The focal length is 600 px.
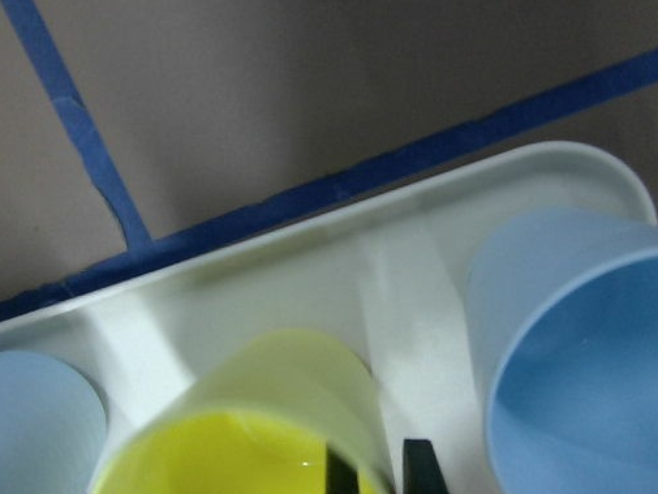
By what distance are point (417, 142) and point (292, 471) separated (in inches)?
4.78

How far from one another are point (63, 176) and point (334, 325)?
4.08 inches

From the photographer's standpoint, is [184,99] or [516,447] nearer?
[516,447]

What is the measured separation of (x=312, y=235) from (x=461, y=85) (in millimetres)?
67

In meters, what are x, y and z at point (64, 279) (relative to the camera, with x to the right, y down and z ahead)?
(-0.093, 0.011, 0.213)

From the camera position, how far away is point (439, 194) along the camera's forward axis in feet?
0.64

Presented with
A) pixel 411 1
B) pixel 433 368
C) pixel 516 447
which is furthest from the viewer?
pixel 433 368

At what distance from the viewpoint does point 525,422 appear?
16.7cm

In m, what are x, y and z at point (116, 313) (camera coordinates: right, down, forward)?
(-0.074, 0.023, 0.212)

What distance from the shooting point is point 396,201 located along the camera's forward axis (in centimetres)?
19.6

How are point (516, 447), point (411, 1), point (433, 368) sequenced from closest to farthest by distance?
1. point (516, 447)
2. point (411, 1)
3. point (433, 368)

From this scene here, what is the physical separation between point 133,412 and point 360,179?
12.0cm

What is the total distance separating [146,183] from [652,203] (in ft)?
0.53

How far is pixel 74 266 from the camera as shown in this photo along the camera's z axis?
211 mm

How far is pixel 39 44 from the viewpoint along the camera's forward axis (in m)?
0.19

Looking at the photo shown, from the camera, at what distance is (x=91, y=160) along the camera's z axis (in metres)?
0.20

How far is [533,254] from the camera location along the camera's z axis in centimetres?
14.9

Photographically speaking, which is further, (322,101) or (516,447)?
(322,101)

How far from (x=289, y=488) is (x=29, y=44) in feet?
0.55

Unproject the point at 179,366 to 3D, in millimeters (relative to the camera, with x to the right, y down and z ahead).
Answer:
(-54, 43, 217)

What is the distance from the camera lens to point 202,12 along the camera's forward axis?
0.19 meters

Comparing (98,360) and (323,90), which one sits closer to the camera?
(323,90)

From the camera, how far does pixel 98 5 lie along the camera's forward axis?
0.615 feet
